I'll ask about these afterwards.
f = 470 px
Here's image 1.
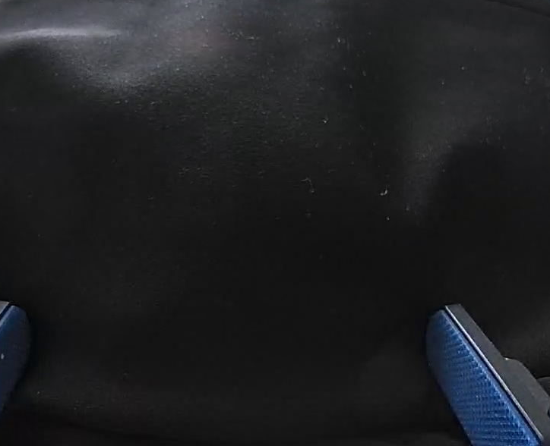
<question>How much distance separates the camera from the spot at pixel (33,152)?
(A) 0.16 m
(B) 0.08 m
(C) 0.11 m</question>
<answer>(C)</answer>
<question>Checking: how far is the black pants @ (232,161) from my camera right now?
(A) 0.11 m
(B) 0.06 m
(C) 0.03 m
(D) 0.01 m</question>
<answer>(A)</answer>
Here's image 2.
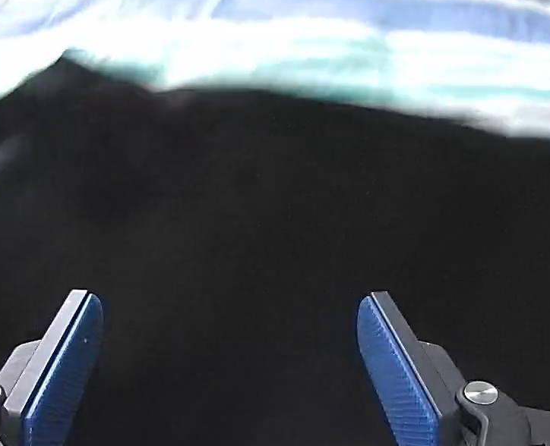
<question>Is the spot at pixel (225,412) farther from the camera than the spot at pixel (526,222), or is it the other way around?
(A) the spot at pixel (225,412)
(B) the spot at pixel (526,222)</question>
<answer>(B)</answer>
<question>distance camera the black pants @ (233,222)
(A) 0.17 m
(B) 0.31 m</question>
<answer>(A)</answer>
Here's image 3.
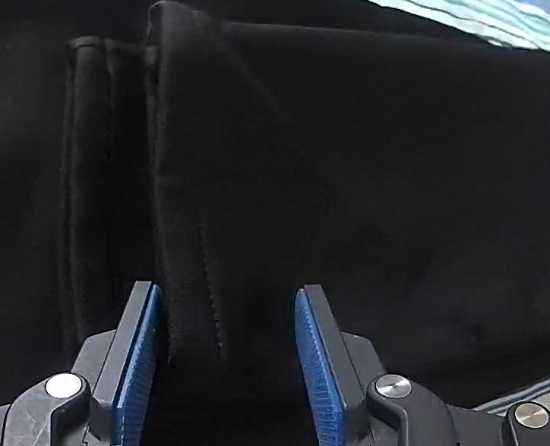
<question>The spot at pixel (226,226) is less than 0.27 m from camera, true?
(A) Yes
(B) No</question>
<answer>(A)</answer>
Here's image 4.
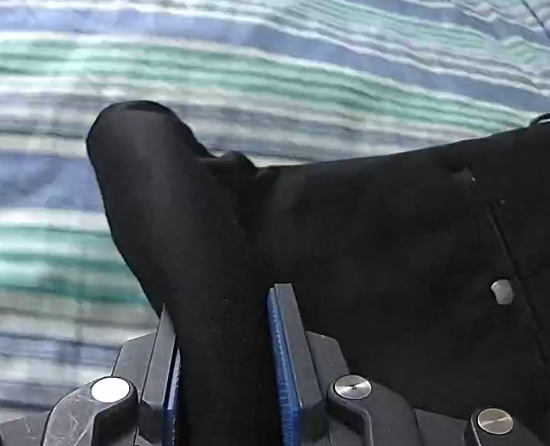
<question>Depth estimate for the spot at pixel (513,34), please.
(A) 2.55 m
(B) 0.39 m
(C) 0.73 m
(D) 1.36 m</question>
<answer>(C)</answer>
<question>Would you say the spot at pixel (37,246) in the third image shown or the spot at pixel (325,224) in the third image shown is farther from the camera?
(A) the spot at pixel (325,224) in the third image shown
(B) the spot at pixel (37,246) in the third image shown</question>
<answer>(A)</answer>
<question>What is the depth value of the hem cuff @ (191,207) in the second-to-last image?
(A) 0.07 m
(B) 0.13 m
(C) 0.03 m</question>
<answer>(B)</answer>
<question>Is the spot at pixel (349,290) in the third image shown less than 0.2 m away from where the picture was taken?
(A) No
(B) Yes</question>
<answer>(B)</answer>
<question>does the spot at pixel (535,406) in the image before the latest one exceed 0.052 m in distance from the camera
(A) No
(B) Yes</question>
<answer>(B)</answer>
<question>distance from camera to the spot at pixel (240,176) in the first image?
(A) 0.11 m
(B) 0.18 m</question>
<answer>(A)</answer>
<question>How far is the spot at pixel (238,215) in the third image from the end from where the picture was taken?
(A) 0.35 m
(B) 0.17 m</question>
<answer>(B)</answer>
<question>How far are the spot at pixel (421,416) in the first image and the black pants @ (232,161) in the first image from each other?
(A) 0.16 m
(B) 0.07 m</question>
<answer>(B)</answer>
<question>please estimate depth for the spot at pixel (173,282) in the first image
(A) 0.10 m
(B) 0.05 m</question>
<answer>(A)</answer>
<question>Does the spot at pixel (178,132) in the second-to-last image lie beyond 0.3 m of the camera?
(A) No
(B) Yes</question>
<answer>(A)</answer>
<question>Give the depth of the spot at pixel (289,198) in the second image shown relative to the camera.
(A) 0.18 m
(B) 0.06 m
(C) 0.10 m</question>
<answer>(A)</answer>
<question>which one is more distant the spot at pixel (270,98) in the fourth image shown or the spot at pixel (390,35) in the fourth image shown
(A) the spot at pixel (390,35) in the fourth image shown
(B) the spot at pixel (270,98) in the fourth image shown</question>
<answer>(A)</answer>
